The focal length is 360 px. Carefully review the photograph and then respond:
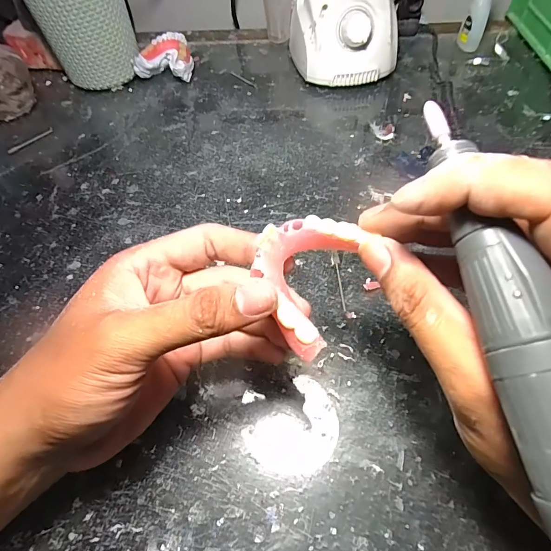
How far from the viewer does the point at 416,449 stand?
20.6cm

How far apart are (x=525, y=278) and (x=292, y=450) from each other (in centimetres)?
15.8

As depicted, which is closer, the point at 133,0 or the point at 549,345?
the point at 549,345

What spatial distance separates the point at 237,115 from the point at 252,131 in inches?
1.23

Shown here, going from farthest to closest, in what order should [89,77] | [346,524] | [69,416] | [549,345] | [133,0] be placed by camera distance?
[133,0] > [89,77] > [346,524] > [69,416] > [549,345]

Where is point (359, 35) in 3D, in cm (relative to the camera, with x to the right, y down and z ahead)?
(8.1, -23.2, 35.3)

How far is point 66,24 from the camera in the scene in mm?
357

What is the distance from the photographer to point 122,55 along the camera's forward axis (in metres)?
0.400

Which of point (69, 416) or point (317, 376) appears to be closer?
point (69, 416)

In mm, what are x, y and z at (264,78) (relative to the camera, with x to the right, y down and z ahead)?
(-13, -227, 420)

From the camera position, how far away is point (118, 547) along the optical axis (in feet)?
0.616

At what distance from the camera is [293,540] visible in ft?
0.611

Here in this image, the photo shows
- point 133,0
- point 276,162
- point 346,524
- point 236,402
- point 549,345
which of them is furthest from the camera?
point 133,0

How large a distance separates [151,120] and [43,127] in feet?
0.384

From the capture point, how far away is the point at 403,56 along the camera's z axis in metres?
0.431

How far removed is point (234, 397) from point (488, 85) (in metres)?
0.410

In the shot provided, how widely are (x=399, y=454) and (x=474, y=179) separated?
0.537 feet

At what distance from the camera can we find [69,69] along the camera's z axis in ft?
1.325

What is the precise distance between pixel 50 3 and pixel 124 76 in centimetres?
9.0

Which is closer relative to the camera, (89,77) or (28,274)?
(28,274)

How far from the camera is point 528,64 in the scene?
412 millimetres

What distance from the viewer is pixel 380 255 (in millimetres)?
148

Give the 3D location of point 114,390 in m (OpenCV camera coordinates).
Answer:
(-0.063, 0.045, 0.143)
